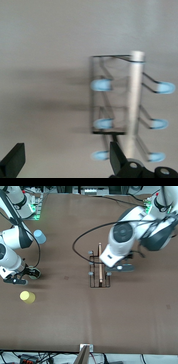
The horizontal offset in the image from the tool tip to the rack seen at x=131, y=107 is 164 millimetres right.
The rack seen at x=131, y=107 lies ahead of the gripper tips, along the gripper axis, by 240 millimetres.
